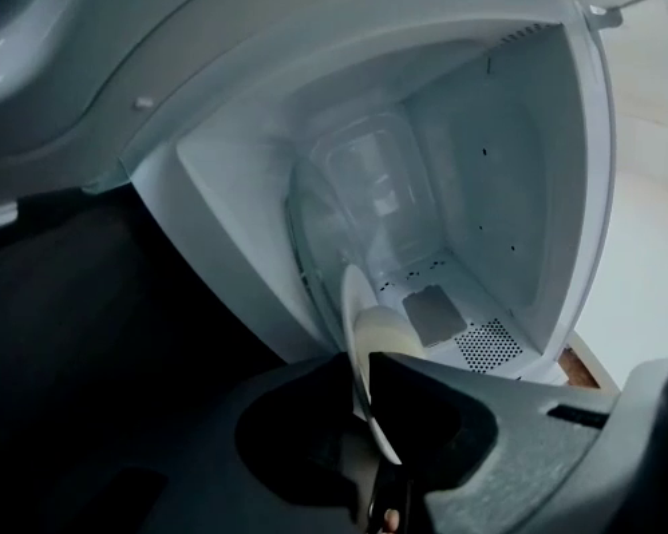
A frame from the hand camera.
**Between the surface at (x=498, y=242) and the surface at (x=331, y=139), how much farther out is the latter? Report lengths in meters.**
about 0.074 m

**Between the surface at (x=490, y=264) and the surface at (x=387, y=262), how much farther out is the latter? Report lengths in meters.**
about 0.160 m

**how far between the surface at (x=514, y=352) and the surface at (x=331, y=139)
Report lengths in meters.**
about 0.382 m

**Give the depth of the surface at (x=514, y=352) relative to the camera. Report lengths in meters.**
about 0.172 m

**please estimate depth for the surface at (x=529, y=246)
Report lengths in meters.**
about 0.145 m

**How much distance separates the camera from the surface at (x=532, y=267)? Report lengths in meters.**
about 0.148 m

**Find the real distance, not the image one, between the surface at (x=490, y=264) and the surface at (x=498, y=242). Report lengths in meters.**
about 0.042 m

